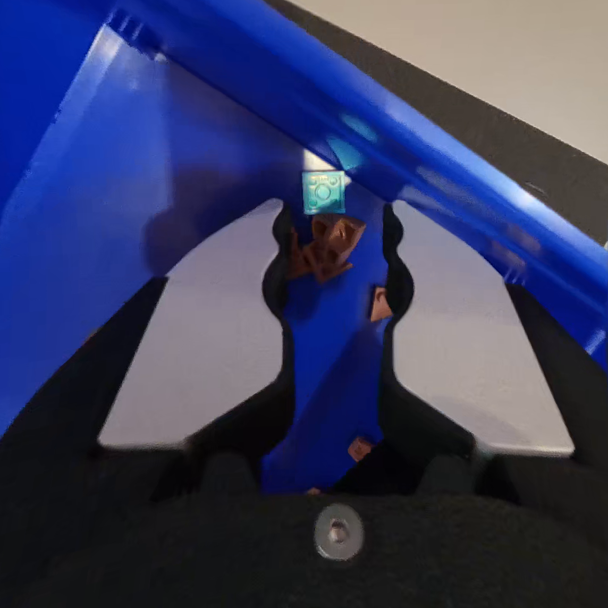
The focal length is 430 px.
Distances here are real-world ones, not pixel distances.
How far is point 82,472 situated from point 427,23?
165 millimetres

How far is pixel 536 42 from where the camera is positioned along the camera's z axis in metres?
0.14

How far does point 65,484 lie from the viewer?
0.07 m

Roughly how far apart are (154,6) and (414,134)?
0.184 ft

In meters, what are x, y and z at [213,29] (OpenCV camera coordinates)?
(-0.015, -0.046, 0.066)

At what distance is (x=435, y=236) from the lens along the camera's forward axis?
0.11 metres

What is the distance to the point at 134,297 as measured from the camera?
92mm

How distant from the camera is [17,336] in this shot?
17.7cm

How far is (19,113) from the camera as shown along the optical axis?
0.427 ft

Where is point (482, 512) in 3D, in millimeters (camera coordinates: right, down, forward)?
(22, 24, 56)

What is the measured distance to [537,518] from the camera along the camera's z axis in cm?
5.5

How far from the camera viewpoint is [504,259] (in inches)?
4.74

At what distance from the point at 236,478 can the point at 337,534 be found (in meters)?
0.01

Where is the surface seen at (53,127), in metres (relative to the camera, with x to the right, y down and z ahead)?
(-0.086, -0.063, 0.147)

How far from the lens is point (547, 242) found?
0.243 feet
